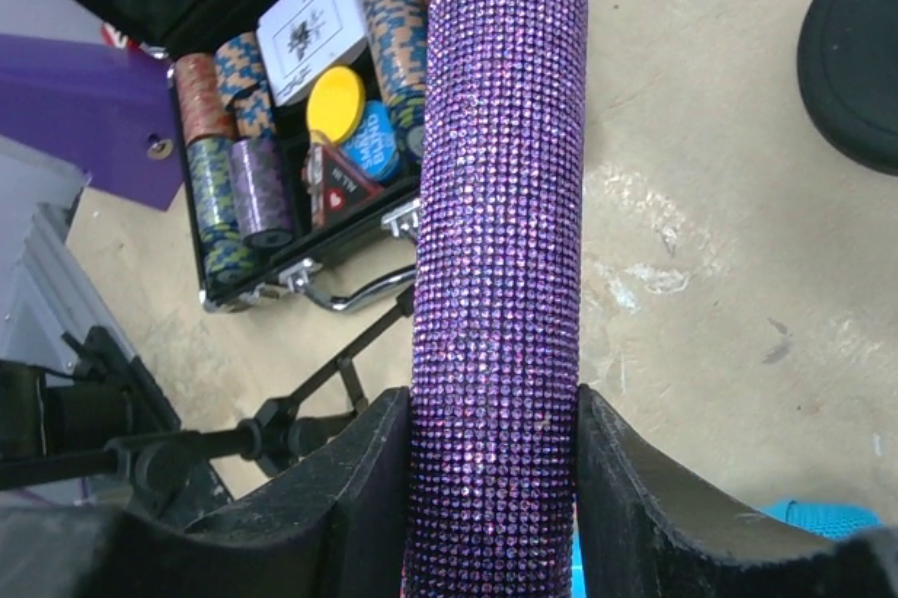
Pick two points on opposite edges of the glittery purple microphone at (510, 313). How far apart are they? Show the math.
Real size ≈ 3.5 cm
Endpoints: (416, 311), (576, 316)
Size in the image = √((576 − 416)² + (316 − 311)²) = 160 px
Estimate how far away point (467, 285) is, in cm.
13.1
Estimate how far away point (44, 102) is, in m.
0.45
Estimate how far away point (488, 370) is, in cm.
12.8
